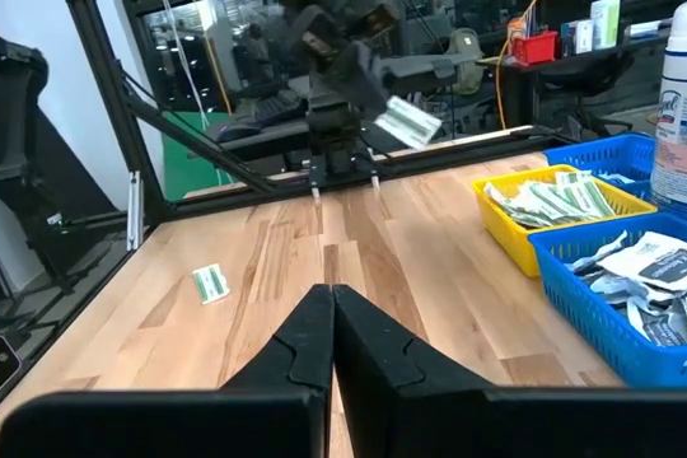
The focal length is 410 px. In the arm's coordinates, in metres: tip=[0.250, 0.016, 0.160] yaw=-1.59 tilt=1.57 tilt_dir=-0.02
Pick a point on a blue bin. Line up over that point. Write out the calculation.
Blue bin: at (652, 367)
Going straight down, the gripper lands: below the image
Error right in the image ~ 0.162 m
Error up in the image ~ 0.092 m
Image right, in the arm's axes = (cos(yaw), sin(yaw)) = (cos(-1.59), sin(-1.59)) = (-0.019, -1.000)
Image up, in the arm's axes = (-sin(yaw), cos(yaw)) = (1.000, -0.019)
Move = error right * image right + error up * image up = 0.162 * (-0.019, -1.000) + 0.092 * (1.000, -0.019) = (0.089, -0.164) m
Target = tip + move = (0.250, 0.016) + (0.089, -0.164) = (0.339, -0.148) m
Length of the move = sqrt(0.089**2 + (-0.164)**2) = 0.187 m
Lined up already (within 0.02 m)? 0.187 >= 0.02, so no
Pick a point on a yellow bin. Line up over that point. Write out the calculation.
Yellow bin: at (629, 205)
Going straight down, the gripper lands: below the image
Error right in the image ~ 0.271 m
Error up in the image ~ 0.259 m
Image right, in the arm's axes = (cos(yaw), sin(yaw)) = (cos(-1.59), sin(-1.59)) = (-0.019, -1.000)
Image up, in the arm's axes = (-sin(yaw), cos(yaw)) = (1.000, -0.019)
Move = error right * image right + error up * image up = 0.271 * (-0.019, -1.000) + 0.259 * (1.000, -0.019) = (0.254, -0.276) m
Target = tip + move = (0.250, 0.016) + (0.254, -0.276) = (0.504, -0.260) m
Length of the move = sqrt(0.254**2 + (-0.276)**2) = 0.375 m
Lined up already (within 0.02 m)? 0.375 >= 0.02, so no
